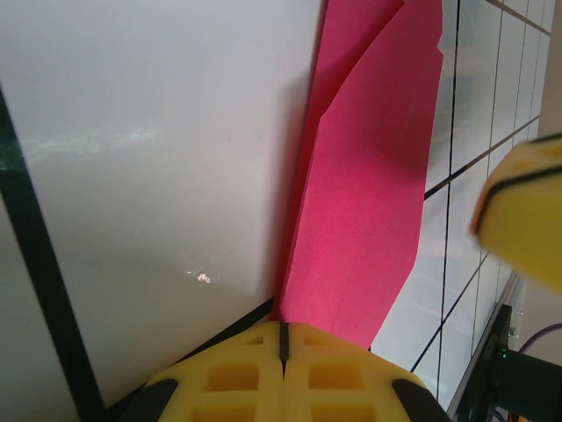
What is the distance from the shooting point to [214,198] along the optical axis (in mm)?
75

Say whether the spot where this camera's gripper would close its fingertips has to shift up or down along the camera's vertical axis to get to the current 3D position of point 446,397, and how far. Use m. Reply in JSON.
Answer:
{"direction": "down", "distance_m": 0.114}

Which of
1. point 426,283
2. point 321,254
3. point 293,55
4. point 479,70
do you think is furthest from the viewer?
point 479,70

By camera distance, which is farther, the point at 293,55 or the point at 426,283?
the point at 426,283

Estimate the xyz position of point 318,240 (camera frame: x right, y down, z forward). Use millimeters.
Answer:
(12, 8, 105)

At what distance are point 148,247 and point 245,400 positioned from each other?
3.2 cm

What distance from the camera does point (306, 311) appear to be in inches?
4.16

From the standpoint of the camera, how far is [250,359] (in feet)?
0.233

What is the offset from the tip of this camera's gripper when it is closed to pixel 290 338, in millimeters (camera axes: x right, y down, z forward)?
(1, -5, -14)

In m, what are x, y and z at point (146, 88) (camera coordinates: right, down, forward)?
(-0.023, -0.022, 0.060)

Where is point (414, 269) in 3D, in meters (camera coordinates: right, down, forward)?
(0.068, 0.029, 0.176)

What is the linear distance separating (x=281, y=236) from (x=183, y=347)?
0.120ft

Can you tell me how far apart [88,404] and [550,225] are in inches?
3.82

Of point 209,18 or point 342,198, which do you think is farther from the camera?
point 342,198

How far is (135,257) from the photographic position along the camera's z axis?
0.207 feet

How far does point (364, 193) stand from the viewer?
121 mm

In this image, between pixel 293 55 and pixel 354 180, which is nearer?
pixel 293 55

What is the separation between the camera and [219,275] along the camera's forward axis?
0.079 m

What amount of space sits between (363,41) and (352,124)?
2.6 cm

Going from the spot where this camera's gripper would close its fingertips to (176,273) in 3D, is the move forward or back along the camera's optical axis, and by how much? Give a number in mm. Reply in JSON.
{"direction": "back", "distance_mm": 24}

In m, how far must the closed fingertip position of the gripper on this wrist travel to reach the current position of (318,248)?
0.028

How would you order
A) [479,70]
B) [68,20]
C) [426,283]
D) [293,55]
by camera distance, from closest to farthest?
[68,20], [293,55], [426,283], [479,70]

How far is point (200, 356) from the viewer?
0.236 ft

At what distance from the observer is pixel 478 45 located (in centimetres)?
20.8

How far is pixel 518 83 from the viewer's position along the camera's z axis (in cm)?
32.6
